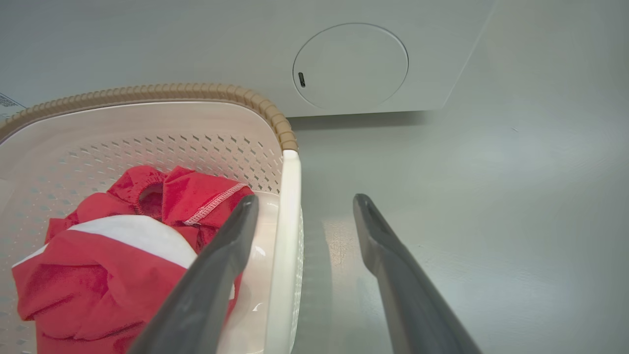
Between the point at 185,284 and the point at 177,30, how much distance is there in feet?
0.79

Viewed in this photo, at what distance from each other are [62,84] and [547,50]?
640 mm

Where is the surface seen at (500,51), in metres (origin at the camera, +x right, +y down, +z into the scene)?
(0.275, -0.214, 0.346)

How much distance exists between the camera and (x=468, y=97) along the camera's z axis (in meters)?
0.32

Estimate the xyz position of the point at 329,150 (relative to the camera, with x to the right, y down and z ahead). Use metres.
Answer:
(0.020, -0.060, 0.318)

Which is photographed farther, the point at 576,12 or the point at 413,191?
the point at 576,12

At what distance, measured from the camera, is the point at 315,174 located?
0.31m

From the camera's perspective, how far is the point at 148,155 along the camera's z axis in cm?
24.3

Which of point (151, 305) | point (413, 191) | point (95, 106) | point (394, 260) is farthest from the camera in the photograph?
point (413, 191)

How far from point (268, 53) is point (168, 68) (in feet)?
0.35

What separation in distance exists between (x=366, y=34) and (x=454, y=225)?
21.0 centimetres

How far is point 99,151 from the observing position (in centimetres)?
24.1

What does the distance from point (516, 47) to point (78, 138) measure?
0.57m

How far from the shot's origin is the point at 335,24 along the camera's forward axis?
0.676ft

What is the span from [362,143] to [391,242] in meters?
0.25

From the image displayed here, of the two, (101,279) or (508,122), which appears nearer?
(101,279)

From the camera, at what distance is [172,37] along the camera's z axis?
0.22m

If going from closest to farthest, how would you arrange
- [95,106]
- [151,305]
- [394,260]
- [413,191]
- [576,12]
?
[394,260] → [151,305] → [95,106] → [413,191] → [576,12]

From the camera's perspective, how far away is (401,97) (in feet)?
0.92

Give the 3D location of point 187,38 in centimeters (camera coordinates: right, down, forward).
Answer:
(-11.5, -14.5, 21.7)

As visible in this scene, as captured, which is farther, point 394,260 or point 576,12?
point 576,12

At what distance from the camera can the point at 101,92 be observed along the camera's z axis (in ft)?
0.66

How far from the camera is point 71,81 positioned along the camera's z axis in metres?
0.26
